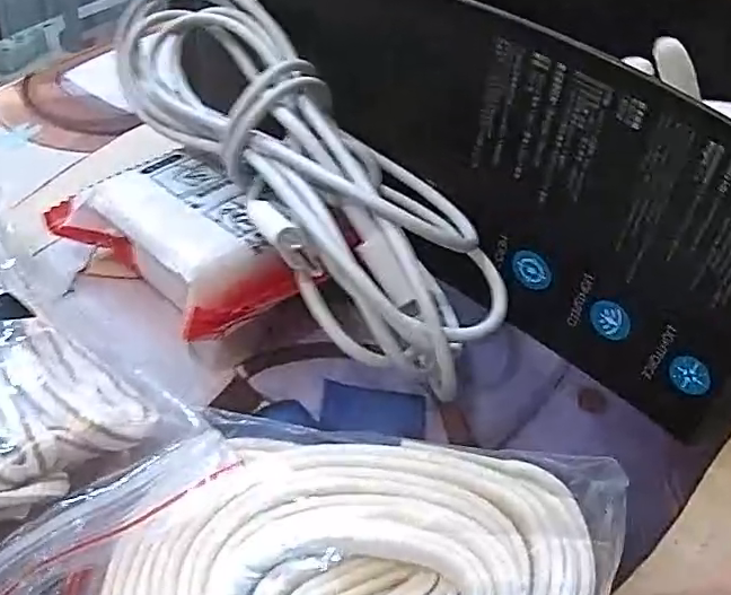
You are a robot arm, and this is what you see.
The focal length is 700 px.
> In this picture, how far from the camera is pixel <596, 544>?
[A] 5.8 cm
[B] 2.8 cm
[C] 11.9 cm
[C] 11.9 cm
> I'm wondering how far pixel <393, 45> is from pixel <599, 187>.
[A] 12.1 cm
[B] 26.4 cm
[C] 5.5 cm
[C] 5.5 cm
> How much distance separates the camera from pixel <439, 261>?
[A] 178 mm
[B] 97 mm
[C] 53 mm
[A] 178 mm
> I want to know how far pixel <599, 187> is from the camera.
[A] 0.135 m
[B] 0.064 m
[A] 0.135 m
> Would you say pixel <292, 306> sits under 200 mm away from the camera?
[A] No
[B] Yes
[B] Yes
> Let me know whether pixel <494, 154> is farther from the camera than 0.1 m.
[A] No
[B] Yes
[B] Yes
